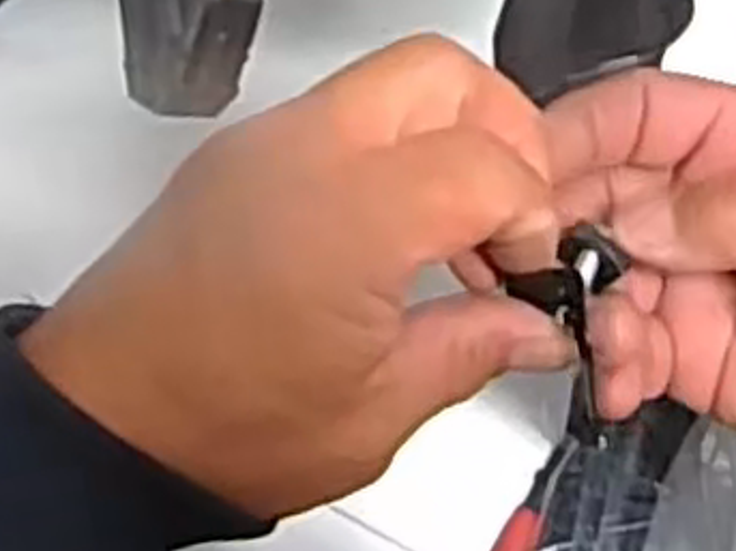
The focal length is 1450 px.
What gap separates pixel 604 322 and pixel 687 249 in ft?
0.090

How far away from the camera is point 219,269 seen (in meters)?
0.306

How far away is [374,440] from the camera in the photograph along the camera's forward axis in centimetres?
33.0

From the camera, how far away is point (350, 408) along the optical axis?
0.322 metres

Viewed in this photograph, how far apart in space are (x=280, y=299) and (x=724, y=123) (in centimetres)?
13.9

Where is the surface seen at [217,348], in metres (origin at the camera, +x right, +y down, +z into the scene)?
(-0.031, 0.015, 0.306)

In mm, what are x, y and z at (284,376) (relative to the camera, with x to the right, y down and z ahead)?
(-17, 21, 311)

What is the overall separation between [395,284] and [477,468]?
1.957ft

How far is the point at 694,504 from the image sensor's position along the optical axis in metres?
0.847

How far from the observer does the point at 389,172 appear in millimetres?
305

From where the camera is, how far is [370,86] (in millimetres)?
328

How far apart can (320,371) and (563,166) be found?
0.323 feet

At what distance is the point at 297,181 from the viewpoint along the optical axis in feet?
0.995

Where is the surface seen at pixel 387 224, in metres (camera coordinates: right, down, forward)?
(0.004, -0.011, 0.305)

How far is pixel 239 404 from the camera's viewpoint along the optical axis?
1.022 feet

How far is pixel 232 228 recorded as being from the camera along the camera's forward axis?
30.7cm
